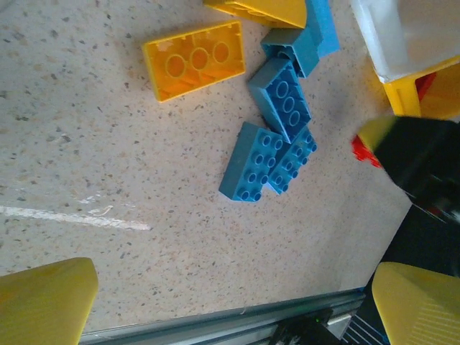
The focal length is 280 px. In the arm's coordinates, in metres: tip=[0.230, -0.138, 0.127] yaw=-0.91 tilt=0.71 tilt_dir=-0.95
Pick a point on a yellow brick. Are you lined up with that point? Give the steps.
Yellow brick: at (194, 59)
Spot straight below the gripper: (111, 158)
Gap right in the picture ≈ 0.052 m
Gap up in the picture ≈ 0.055 m
Picture right, in the arm's axes = (cos(yaw), sin(yaw)) = (cos(-0.91), sin(-0.91)) = (0.614, -0.790)
Picture up, in the arm's axes = (-sin(yaw), cos(yaw)) = (0.790, 0.614)
Move = gap right × picture right + gap up × picture up = 0.052 × (0.614, -0.790) + 0.055 × (0.790, 0.614) = (0.075, -0.007) m
Target = tip + move = (0.230, -0.138) + (0.075, -0.007) = (0.305, -0.145) m
Length of the move = √(0.075² + (-0.007)²) = 0.075 m
Lined up (within 0.02 m)? 0.075 ≥ 0.02, so no
